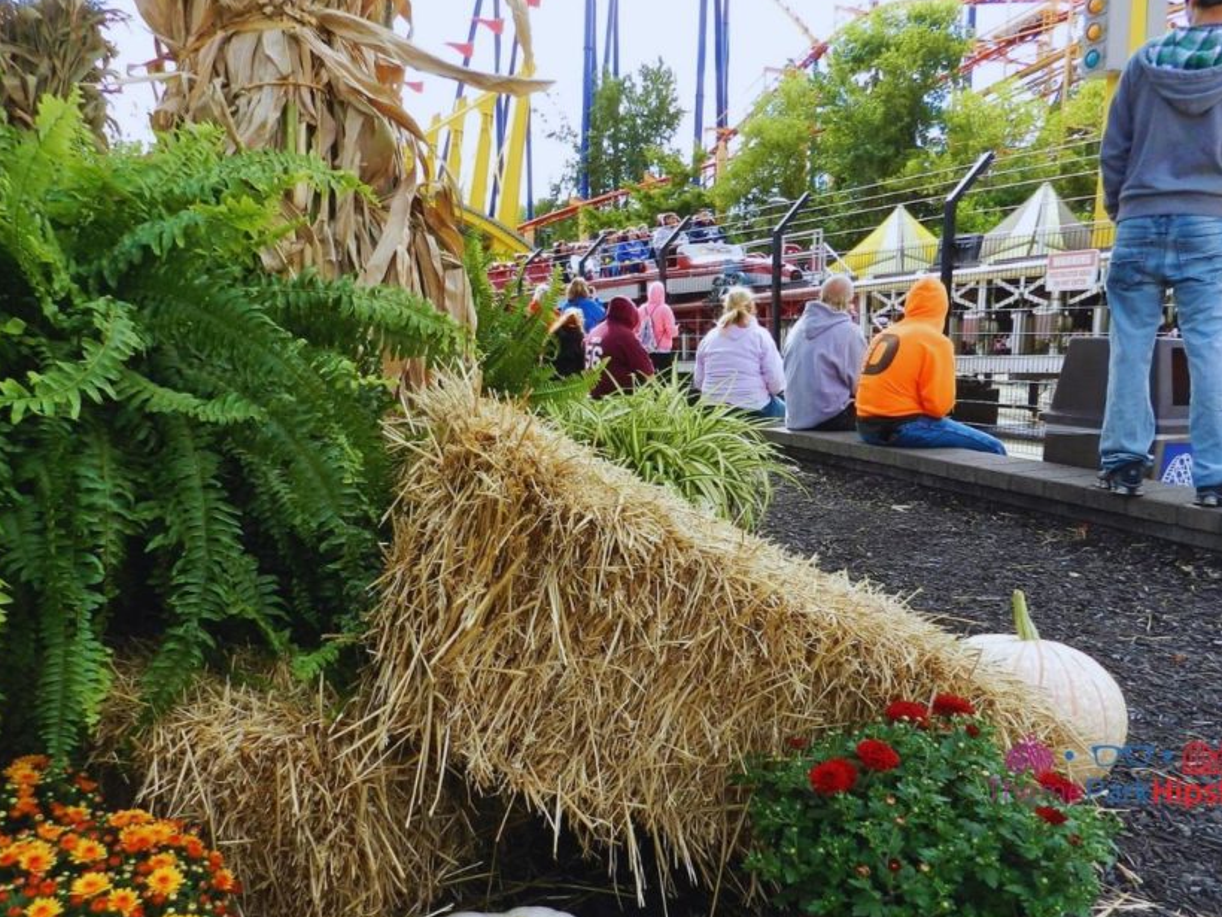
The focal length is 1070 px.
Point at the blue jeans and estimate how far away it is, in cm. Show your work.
Location: (1200, 333)
Opposite edges: (1170, 216), (1197, 485)
Size in pixels = sqrt((1197 - 1170)^2 + (485 - 216)^2) = 270 px
Actual size ≈ 80.8 cm
Depth = focal length * actual size / size in pixels = 1070 * 80.8 / 270 = 320.2 cm
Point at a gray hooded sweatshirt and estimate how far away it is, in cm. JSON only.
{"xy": [1195, 128], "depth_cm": 316.7}
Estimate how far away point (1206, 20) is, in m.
3.226
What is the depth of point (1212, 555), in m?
3.186
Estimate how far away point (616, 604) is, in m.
1.380
